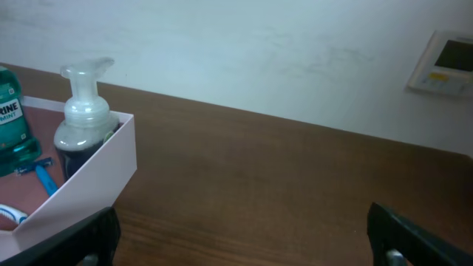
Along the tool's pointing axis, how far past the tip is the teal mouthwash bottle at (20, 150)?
21.0 centimetres
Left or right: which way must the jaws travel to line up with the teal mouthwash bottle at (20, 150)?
left
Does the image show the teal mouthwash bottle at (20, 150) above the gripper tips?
yes
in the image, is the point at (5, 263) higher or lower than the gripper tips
lower
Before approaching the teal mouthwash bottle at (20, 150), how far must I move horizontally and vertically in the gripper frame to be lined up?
left 29.3 centimetres; down 8.5 centimetres
